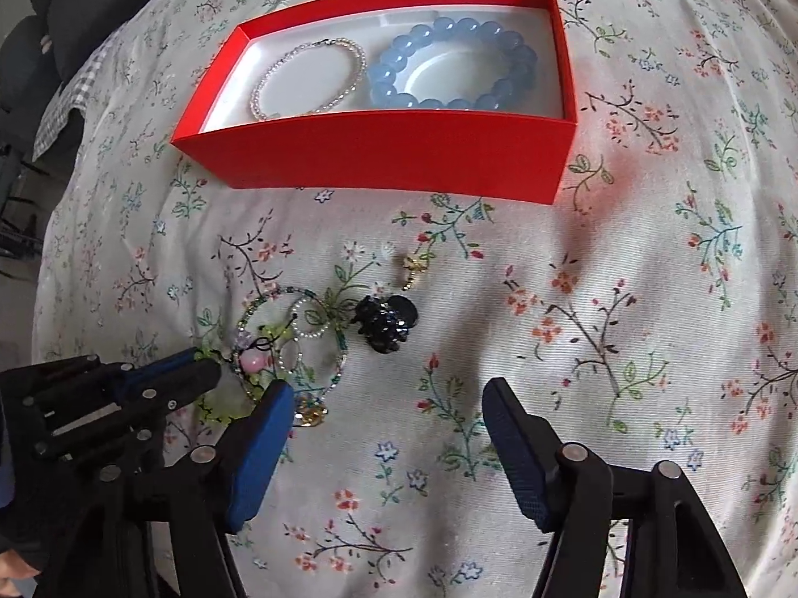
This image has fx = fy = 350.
(1) More than 5 cm wide: is that true of the small dark trinket near (386, 321)?
Solution: no
(2) Now find how far the small dark trinket near (386, 321) is from the floral bedspread near (657, 311). Round it. Tell me briefly.
Solution: 11 cm
(3) Estimate the distance from the camera to the floral bedspread near (657, 311). Round it. Tell me briefly.
Solution: Estimated at 11 cm.
(4) What's the range from the camera to the red box near (465, 152)? Round it. Tell me briefly.
Solution: 12 cm, roughly.
